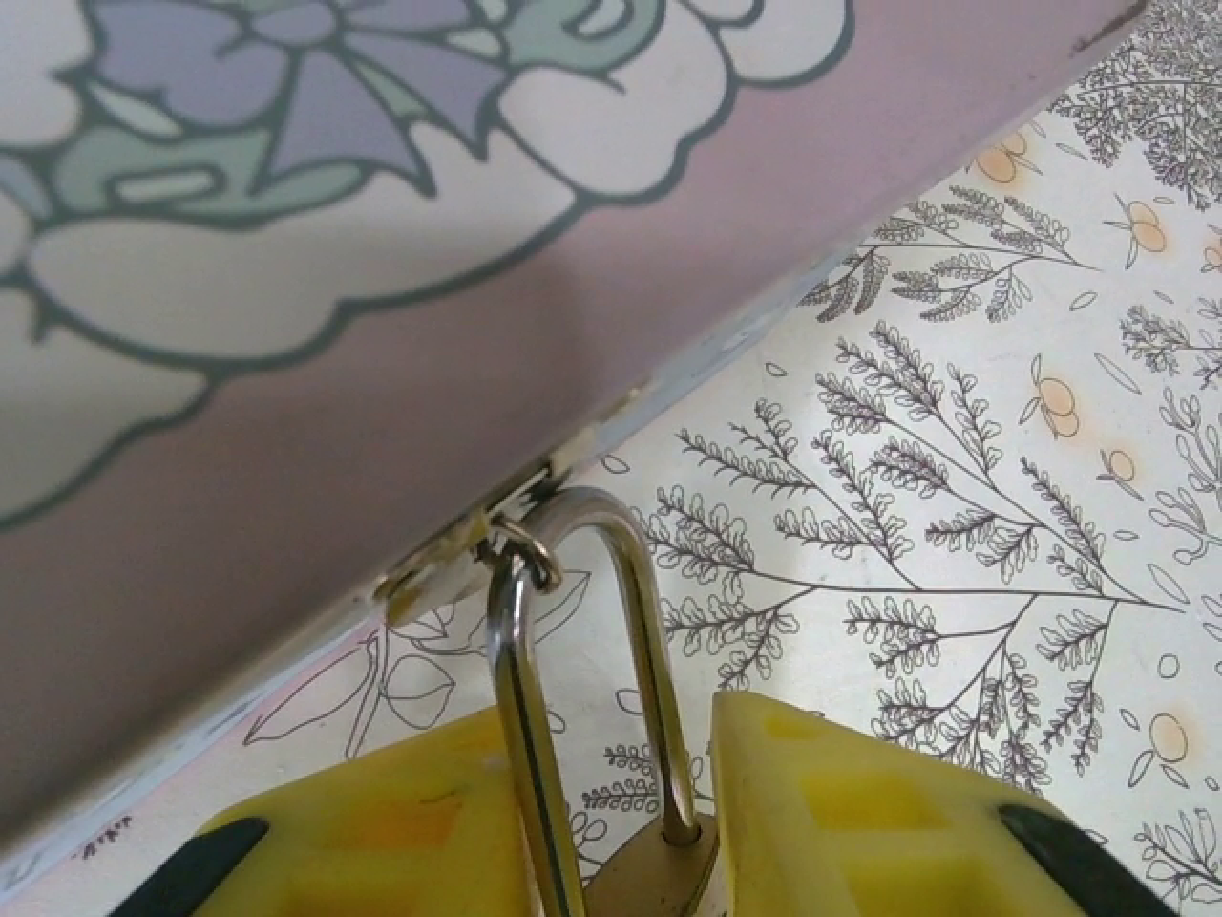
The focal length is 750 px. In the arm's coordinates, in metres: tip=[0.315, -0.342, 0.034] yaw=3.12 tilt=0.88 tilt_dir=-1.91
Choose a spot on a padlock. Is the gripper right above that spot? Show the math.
Padlock: at (659, 870)
Spot straight below the gripper: (594, 734)
Gap right in the picture ≈ 0.009 m
Gap up in the picture ≈ -0.019 m
Picture right, in the arm's axes = (cos(yaw), sin(yaw)) = (cos(3.12), sin(3.12)) = (-1.000, 0.022)
Picture up, in the arm's axes = (-sin(yaw), cos(yaw)) = (-0.022, -1.000)
Move = gap right * picture right + gap up * picture up = 0.009 * (-1.000, 0.022) + (-0.019) * (-0.022, -1.000) = (-0.009, 0.019) m
Goal = tip + move = (0.315, -0.342) + (-0.009, 0.019) = (0.306, -0.323) m
Distance to move = sqrt((-0.009)^2 + 0.019^2) = 0.021 m
Lined up (within 0.02 m)? 0.021 >= 0.02, so no
